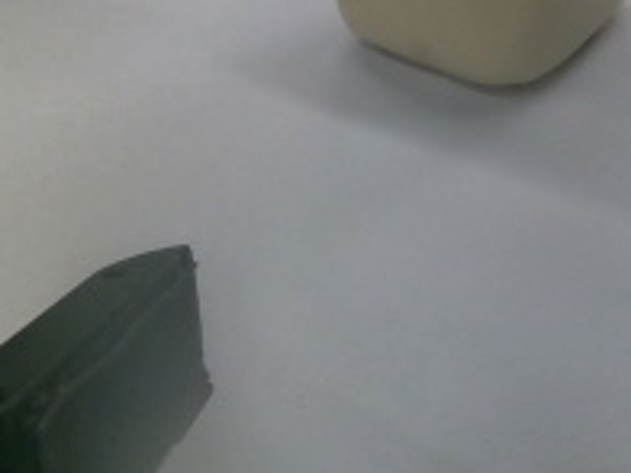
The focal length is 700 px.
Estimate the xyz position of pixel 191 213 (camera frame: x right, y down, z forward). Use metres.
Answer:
(-0.032, -0.006, 0.196)

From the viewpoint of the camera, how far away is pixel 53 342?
0.07 metres

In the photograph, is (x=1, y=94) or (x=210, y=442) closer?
(x=210, y=442)

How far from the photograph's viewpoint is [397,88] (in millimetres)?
219

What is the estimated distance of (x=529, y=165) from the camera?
185 millimetres

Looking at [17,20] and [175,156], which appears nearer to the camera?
[175,156]

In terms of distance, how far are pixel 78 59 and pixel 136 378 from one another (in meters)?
0.21

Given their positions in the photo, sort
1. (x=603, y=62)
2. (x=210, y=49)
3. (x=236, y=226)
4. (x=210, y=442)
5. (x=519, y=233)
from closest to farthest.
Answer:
(x=210, y=442)
(x=519, y=233)
(x=236, y=226)
(x=603, y=62)
(x=210, y=49)

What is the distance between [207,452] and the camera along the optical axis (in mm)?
146

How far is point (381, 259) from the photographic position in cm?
17.2

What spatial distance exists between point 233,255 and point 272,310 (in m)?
0.02

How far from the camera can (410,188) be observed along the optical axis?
18.7 centimetres

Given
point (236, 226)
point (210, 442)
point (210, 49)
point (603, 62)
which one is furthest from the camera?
point (210, 49)

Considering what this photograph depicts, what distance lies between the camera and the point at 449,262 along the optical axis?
0.17 metres

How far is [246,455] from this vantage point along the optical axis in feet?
0.47

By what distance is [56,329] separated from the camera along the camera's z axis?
0.251 ft

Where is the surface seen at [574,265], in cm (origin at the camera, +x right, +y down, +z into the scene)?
(6.1, 0.7, 15.9)

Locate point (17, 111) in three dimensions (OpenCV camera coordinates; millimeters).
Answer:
(-93, -40, 245)

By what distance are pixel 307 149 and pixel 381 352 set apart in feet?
0.24

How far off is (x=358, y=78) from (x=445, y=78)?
0.03m

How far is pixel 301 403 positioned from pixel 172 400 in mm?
66

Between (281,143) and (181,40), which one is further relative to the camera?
(181,40)

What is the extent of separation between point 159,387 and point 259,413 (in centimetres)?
6.9
